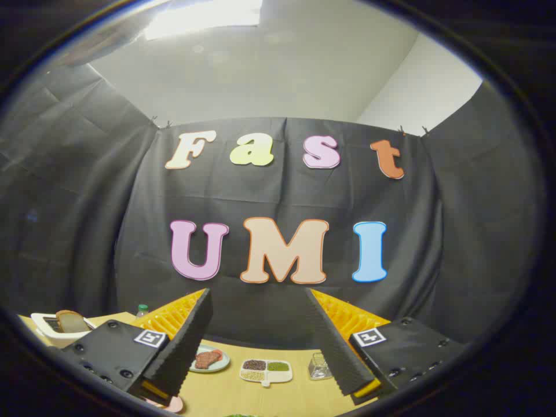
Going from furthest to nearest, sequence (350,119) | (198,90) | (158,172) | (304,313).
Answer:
(350,119) → (198,90) → (158,172) → (304,313)

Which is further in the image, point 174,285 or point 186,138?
point 186,138

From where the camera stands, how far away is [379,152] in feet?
3.32

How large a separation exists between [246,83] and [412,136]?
219.5 centimetres

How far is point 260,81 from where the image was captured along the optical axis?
2.03m

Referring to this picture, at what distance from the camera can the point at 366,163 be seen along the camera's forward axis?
3.164 feet

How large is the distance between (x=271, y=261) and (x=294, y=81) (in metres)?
2.63

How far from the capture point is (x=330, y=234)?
0.80 meters

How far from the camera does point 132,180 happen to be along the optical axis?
88.5 cm

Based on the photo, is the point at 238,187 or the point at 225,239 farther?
the point at 238,187

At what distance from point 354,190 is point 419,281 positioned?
0.66m

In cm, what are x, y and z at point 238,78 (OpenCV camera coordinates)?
(-48.1, -204.2, 194.9)

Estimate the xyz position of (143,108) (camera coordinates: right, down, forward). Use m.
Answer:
(-2.091, -1.893, 2.044)

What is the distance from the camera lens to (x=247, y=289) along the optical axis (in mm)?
715

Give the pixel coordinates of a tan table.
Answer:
(288,394)

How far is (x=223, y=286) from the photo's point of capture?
720 millimetres

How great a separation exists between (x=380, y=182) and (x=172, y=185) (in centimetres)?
112.2

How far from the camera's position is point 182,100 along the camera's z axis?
213.9cm
